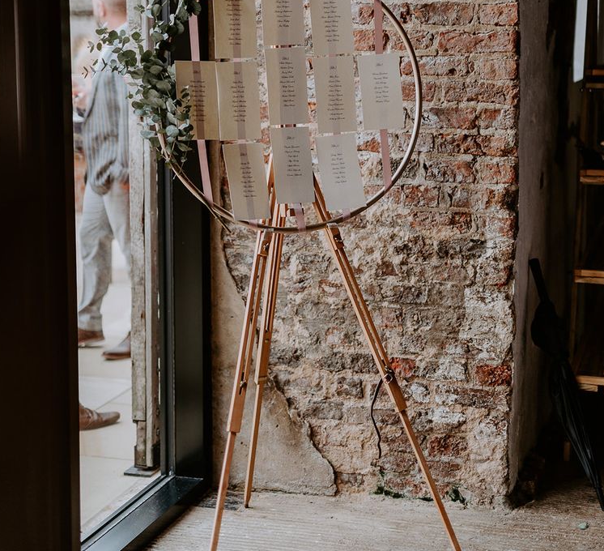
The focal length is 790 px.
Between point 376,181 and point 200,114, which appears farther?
point 376,181

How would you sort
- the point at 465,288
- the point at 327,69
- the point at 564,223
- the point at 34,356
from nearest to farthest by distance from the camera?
the point at 34,356, the point at 327,69, the point at 465,288, the point at 564,223

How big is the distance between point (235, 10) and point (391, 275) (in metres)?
1.02

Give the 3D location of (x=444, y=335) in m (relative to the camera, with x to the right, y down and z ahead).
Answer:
(0.47, 0.20, 2.61)

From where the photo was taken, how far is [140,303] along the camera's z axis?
2675 millimetres

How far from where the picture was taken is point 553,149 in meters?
3.22

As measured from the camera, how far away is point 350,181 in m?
2.13

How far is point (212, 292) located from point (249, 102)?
2.99 feet

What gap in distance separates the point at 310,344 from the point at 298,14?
3.71 ft

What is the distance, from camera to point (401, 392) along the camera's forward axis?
2.41m

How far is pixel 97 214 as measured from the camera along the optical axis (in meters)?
2.37

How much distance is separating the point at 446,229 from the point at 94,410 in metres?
1.25

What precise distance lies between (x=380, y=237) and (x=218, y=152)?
64 cm

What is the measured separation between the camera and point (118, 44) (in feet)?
7.63

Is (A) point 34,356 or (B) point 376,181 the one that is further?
(B) point 376,181

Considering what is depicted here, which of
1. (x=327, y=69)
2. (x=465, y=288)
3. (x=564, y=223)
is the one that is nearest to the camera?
(x=327, y=69)

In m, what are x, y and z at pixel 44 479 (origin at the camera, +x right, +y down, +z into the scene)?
(-0.59, 0.47, 1.81)

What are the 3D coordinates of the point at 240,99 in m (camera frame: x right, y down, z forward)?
(-0.16, -0.46, 2.03)

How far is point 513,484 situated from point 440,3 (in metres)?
1.59

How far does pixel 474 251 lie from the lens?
8.38 feet

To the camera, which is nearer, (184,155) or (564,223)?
(184,155)

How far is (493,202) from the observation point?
8.26 feet

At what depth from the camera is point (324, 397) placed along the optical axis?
2720 millimetres
